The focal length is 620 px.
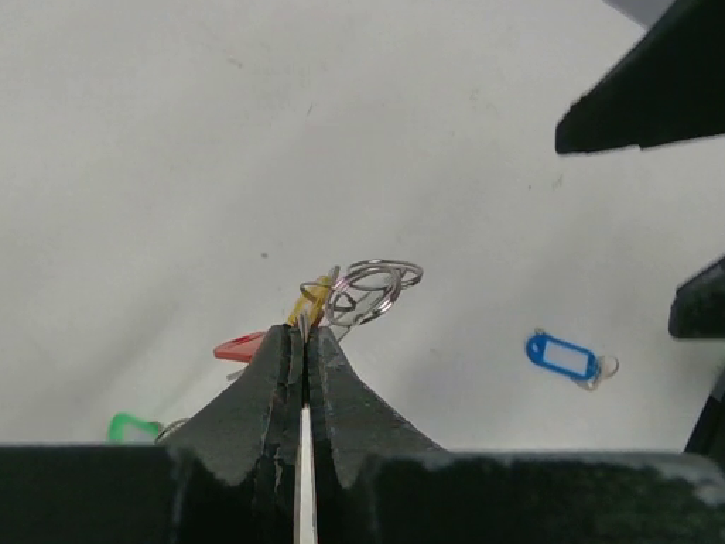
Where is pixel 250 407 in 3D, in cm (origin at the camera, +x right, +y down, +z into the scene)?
(-1.7, 2.0, 9.2)

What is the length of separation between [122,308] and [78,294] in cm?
2.9

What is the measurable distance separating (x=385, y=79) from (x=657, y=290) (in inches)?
10.05

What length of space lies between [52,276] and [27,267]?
17 millimetres

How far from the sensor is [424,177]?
17.87 inches

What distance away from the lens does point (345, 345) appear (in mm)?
395

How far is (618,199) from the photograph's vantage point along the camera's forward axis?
0.483 metres

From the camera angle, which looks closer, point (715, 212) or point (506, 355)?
point (506, 355)

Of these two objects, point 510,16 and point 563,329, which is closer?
point 563,329

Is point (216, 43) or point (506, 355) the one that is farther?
point (216, 43)

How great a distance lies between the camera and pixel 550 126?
0.497 meters

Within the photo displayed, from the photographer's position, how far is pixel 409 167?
455mm

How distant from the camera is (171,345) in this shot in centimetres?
37.1

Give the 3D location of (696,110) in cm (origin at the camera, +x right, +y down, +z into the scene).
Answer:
(10.9, -5.3, 20.8)

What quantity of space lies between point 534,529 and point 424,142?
1.471 feet

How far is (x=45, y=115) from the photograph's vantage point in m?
0.408

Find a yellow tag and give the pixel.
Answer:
(311, 301)

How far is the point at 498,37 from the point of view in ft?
1.704
